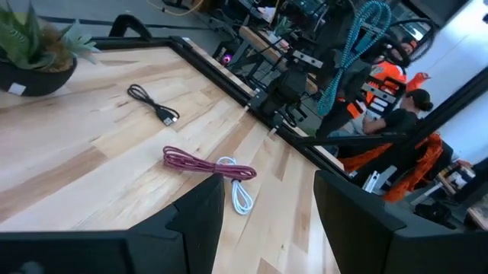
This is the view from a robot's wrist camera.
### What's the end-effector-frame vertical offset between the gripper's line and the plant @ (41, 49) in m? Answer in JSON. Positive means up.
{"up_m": 0.057}

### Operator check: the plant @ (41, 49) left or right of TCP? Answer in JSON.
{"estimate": "left"}

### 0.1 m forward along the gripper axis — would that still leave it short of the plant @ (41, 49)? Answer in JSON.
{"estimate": true}

